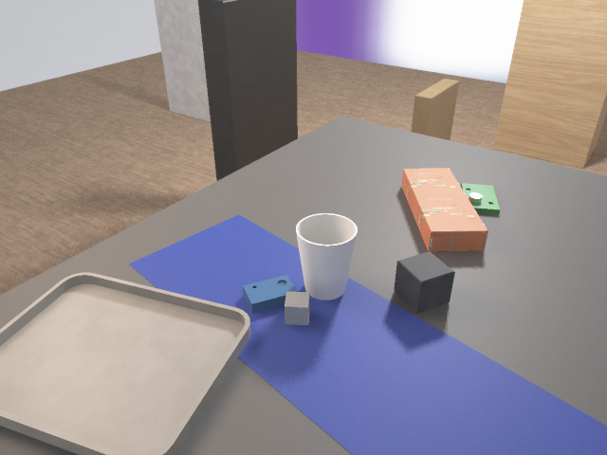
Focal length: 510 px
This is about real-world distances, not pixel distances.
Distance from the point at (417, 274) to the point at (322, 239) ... 0.150 meters
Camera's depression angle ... 32°
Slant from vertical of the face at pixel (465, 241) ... 0°
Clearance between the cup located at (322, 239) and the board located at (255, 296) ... 0.018 meters
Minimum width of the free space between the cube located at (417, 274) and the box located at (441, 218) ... 0.082 meters
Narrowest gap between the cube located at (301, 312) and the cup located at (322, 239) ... 0.022 meters
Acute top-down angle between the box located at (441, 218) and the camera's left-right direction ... 89°
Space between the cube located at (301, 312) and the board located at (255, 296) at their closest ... 0.009 meters
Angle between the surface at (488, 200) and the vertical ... 89°
